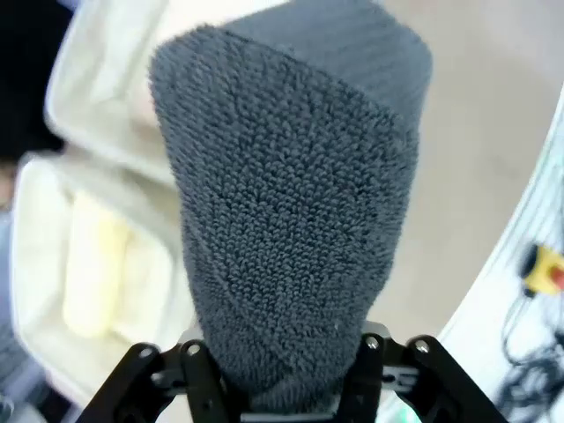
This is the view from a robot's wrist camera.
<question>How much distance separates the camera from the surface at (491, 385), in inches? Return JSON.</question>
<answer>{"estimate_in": 21.1}</answer>
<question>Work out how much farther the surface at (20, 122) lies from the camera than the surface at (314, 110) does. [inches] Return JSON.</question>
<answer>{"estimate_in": 14.9}</answer>
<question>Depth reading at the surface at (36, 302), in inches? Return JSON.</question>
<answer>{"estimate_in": 13.6}</answer>
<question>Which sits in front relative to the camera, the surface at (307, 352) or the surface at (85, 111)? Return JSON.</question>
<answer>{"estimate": "surface at (307, 352)"}</answer>
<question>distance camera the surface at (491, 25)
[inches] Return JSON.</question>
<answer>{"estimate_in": 11.1}</answer>
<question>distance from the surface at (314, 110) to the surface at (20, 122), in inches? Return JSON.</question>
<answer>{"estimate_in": 25.4}</answer>
